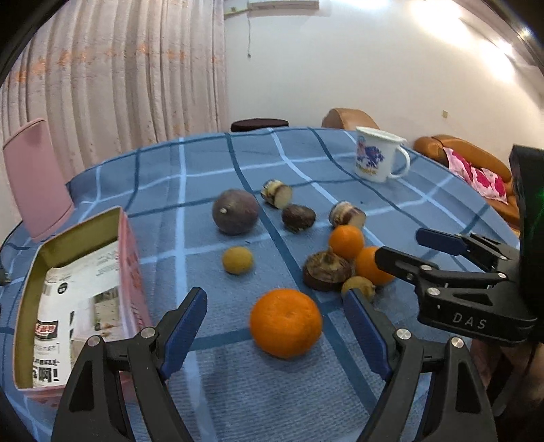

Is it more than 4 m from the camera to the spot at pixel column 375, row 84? No.
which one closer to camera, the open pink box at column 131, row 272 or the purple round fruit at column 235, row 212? The open pink box.
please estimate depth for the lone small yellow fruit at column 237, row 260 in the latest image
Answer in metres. Around 0.176 m.
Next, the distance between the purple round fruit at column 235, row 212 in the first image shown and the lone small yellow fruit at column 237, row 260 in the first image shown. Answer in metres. Around 0.052 m.
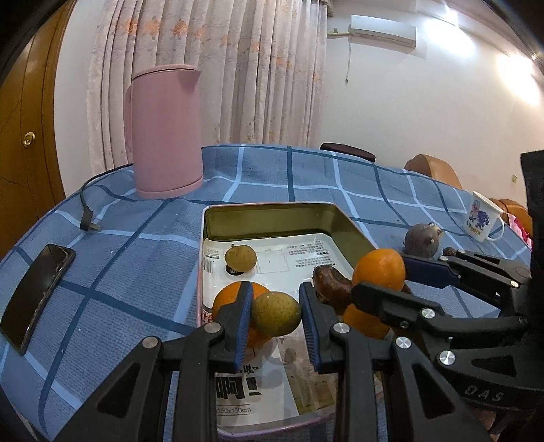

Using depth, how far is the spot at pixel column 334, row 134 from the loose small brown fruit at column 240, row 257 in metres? Around 2.659 m.
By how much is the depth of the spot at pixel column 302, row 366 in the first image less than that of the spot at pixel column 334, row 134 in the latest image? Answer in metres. 2.248 m.
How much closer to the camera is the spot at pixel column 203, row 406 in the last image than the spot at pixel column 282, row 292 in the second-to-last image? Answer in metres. 0.089 m.
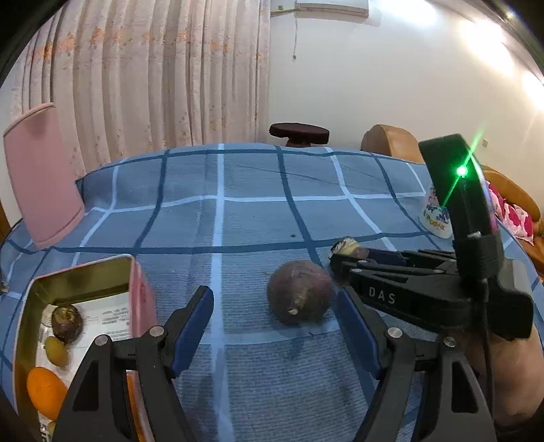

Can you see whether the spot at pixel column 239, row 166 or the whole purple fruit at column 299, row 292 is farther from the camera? The spot at pixel column 239, row 166.
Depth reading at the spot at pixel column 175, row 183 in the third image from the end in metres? Around 0.332 m.
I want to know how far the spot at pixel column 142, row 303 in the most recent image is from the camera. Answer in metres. Around 0.126 m.
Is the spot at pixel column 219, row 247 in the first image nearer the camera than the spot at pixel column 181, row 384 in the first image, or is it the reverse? The spot at pixel column 181, row 384 in the first image.
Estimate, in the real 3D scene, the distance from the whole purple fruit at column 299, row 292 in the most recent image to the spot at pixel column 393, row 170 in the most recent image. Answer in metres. Around 0.373 m.
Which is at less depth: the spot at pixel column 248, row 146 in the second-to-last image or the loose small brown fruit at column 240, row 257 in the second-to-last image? The loose small brown fruit at column 240, row 257 in the second-to-last image.
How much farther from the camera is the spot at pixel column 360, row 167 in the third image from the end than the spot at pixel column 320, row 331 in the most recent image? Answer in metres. 0.216 m.
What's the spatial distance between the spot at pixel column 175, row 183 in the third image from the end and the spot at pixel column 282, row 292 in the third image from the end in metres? Around 0.296 m.
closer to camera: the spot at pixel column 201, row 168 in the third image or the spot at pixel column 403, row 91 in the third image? The spot at pixel column 201, row 168 in the third image.
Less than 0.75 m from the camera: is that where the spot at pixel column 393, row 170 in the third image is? Yes.
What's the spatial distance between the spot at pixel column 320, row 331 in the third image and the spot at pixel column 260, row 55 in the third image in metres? Around 2.477 m.
